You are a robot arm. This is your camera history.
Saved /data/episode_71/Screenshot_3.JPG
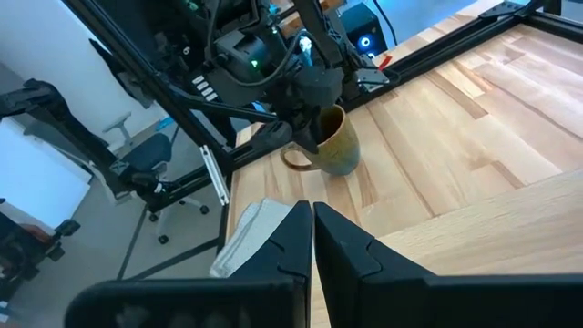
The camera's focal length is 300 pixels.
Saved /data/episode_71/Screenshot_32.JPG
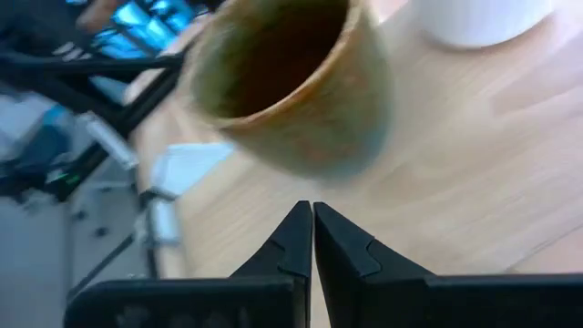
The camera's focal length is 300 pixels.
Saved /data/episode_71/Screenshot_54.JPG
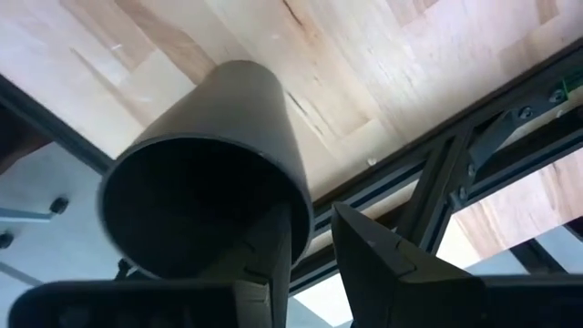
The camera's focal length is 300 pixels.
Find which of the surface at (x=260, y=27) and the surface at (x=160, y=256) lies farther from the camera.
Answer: the surface at (x=260, y=27)
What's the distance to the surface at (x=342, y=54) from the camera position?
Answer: 0.21 meters
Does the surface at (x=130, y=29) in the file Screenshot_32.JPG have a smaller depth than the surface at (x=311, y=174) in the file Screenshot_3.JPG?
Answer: no
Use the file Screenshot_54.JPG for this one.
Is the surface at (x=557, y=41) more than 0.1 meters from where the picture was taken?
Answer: yes
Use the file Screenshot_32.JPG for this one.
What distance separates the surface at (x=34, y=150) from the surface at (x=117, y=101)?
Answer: 1.74 meters
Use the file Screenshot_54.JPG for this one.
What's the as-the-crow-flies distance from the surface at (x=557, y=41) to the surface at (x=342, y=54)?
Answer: 0.15 meters
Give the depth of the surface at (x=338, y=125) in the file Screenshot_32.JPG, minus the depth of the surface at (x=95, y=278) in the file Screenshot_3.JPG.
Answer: -2.35 meters
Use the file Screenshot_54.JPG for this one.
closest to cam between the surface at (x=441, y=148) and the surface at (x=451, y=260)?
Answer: the surface at (x=441, y=148)
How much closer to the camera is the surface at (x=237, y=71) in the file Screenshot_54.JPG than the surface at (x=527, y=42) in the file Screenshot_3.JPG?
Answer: 0.38 meters
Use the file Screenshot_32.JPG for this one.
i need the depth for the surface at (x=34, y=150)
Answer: 1.95 meters
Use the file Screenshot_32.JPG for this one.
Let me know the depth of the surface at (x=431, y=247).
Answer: 0.17 meters
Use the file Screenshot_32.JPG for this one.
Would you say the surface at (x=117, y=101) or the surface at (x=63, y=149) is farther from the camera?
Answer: the surface at (x=63, y=149)
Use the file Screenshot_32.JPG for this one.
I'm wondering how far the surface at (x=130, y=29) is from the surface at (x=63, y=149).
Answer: 0.91 meters
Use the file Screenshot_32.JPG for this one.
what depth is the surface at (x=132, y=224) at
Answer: 2.03 meters
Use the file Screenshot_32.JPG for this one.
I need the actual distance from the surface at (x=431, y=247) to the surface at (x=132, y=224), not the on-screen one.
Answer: 2.22 meters
